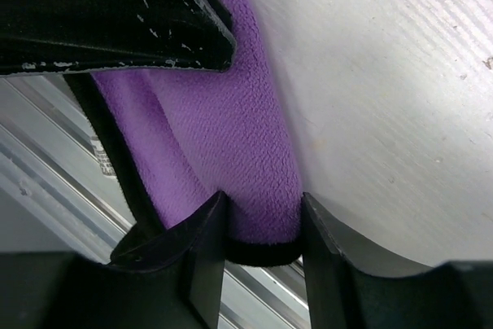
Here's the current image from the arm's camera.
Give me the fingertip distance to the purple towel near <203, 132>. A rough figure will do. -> 0.04 m.
